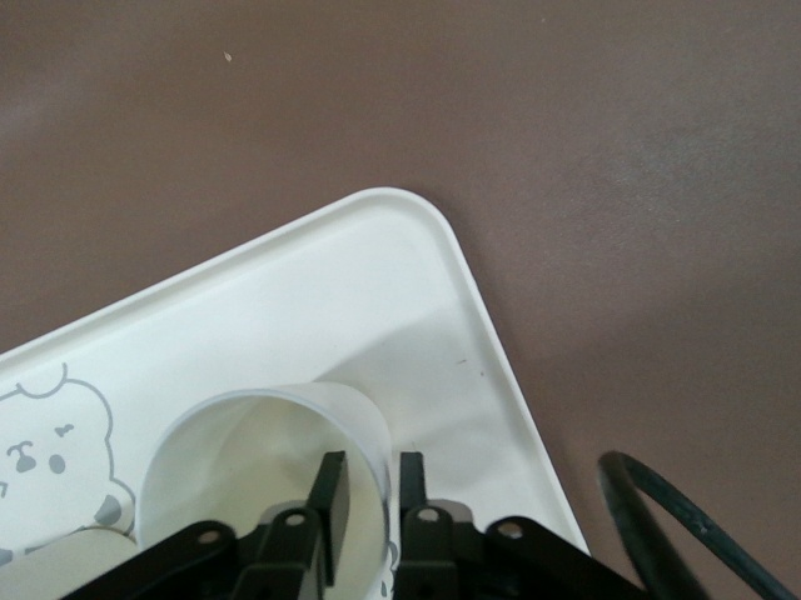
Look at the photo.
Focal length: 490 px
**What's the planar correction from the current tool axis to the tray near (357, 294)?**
9 mm to the left / 56 mm up.

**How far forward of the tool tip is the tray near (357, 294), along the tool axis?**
Approx. 62 mm.

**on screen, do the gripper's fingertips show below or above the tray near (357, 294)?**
Below.

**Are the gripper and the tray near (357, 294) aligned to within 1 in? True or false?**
False

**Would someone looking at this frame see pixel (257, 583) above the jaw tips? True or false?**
False.

